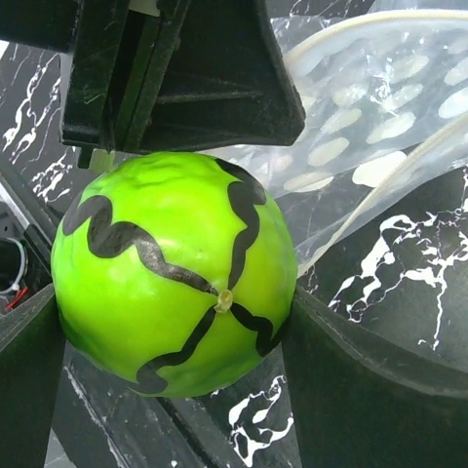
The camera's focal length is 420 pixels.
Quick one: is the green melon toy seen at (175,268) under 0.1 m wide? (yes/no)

Yes

